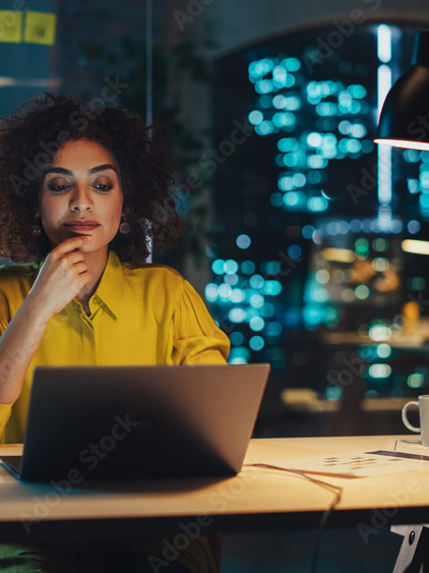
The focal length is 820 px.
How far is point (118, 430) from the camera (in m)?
1.16
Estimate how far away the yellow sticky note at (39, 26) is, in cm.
363.1
